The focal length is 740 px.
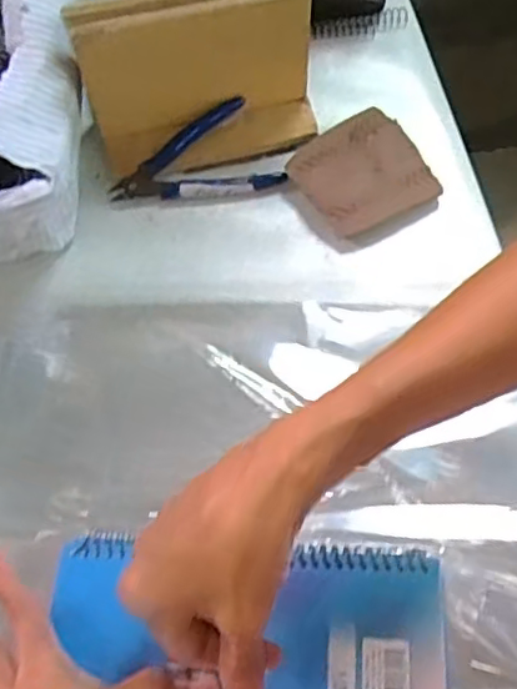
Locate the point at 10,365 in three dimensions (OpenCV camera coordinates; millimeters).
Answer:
(-162, 13, 498)

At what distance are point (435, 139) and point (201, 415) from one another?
0.30 metres

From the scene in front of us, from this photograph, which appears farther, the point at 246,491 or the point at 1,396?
the point at 1,396

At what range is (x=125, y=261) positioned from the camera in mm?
530

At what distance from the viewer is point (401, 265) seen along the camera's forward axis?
525 millimetres

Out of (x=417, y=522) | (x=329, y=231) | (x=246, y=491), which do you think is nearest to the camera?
(x=246, y=491)

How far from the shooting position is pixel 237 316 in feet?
1.66

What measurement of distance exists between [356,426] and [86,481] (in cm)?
24.0

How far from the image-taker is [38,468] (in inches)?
18.50

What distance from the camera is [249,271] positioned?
523 mm

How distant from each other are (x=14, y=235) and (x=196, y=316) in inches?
5.07

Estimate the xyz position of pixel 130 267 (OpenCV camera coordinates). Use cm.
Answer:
(-9.0, -5.5, 52.8)

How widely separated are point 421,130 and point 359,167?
10.2 cm

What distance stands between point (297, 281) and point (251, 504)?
0.850 ft

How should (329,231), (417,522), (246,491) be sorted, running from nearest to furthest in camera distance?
(246,491) < (417,522) < (329,231)

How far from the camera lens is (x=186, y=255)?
0.53m

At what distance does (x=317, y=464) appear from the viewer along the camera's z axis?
281mm

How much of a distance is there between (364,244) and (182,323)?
143mm

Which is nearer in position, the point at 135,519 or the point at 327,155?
the point at 135,519

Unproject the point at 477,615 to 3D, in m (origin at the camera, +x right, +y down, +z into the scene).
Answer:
(0.131, 0.161, 0.438)

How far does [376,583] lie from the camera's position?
38.5cm

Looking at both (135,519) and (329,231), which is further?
(329,231)

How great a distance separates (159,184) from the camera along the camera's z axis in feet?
1.77
